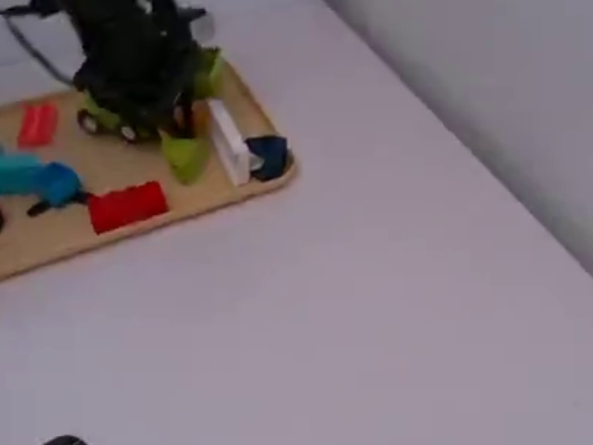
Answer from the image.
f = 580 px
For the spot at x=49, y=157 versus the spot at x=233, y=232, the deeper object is the spot at x=49, y=157.
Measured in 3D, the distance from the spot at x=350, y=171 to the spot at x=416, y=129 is 3.9 inches.
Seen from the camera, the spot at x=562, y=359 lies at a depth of 15.5 inches.
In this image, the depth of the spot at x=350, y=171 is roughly 22.4 inches.
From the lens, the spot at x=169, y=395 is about 16.1 inches away.
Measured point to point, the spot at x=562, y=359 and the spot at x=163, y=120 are 15.9 inches apart.
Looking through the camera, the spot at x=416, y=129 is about 24.1 inches away.
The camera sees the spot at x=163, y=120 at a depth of 21.9 inches.
